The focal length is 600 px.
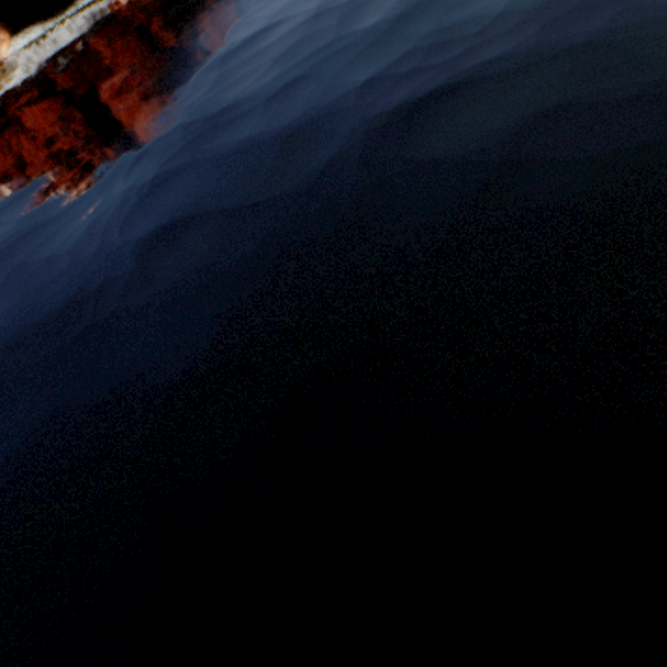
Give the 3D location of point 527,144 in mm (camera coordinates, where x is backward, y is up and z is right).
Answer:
(-14181, 4132, 4318)

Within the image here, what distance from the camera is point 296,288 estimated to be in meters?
13.6

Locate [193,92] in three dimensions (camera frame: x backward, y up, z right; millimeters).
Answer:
(-25074, 9543, -5731)

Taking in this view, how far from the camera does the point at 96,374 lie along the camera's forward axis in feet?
46.7

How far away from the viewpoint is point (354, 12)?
79.5 feet

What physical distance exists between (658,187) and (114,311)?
12764 millimetres

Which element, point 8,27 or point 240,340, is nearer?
point 240,340

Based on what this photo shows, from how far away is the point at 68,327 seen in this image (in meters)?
16.2

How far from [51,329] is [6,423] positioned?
10.6 feet

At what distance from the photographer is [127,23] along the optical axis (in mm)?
38016

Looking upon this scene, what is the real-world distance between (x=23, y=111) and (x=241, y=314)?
90.8 ft

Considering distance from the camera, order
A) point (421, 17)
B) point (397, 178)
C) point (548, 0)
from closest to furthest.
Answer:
point (397, 178), point (548, 0), point (421, 17)

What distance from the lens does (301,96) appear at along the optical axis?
20.8 meters

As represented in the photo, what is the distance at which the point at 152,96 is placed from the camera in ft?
87.9

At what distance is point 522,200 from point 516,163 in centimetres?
139

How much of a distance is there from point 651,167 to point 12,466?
1471 centimetres

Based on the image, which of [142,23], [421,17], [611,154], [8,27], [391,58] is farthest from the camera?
[8,27]

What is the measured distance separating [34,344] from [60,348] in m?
1.20

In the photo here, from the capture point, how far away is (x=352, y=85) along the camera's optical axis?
19846 mm

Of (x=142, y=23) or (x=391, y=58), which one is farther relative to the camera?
(x=142, y=23)

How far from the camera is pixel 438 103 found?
17.0 m

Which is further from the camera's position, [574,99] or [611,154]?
[574,99]

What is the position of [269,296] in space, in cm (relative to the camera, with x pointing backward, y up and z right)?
(-1378, 78, -149)
